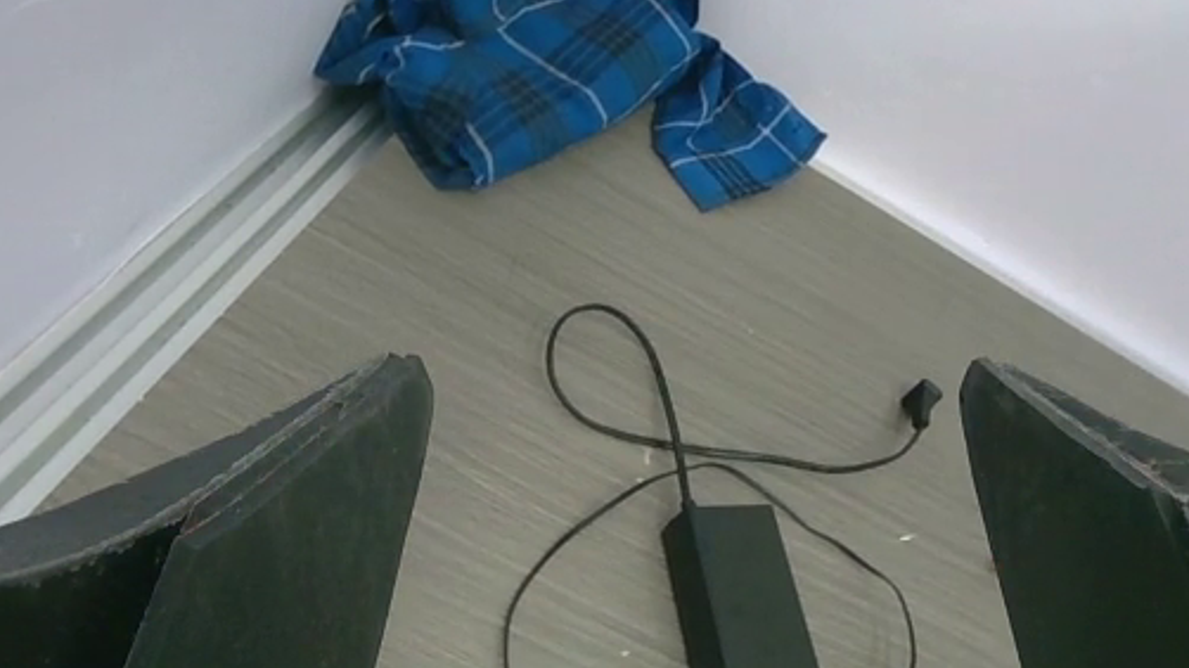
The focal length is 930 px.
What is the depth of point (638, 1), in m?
0.720
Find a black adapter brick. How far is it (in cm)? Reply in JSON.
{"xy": [754, 666], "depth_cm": 46.5}
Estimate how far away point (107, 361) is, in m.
0.447
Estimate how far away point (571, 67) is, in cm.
67.8
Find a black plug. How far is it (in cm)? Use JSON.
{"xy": [922, 396], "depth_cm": 68.2}
